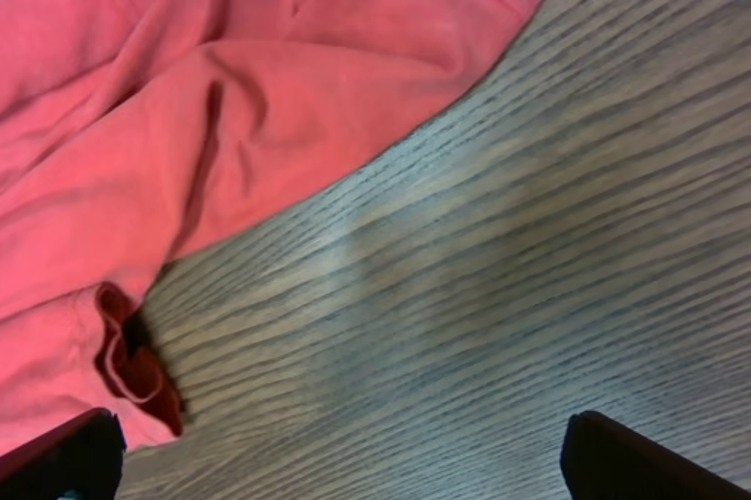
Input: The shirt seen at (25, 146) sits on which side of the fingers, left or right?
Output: left
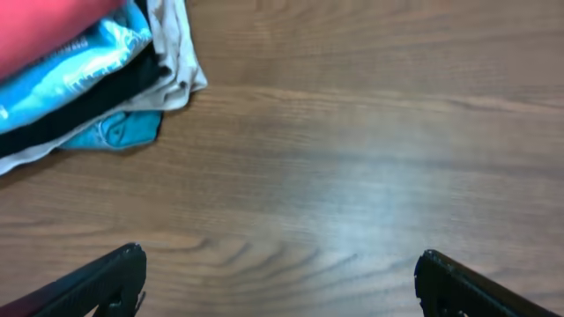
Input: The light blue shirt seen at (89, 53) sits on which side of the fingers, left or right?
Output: left
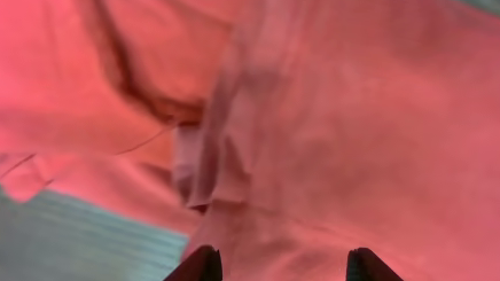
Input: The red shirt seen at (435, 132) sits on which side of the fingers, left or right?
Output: right
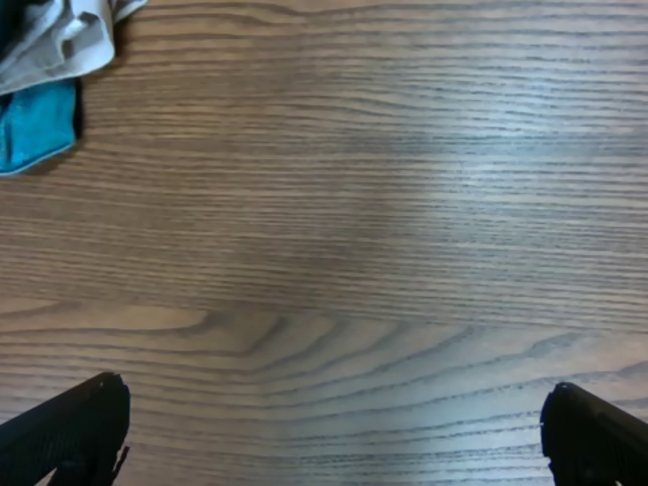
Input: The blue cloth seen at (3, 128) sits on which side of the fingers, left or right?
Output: left
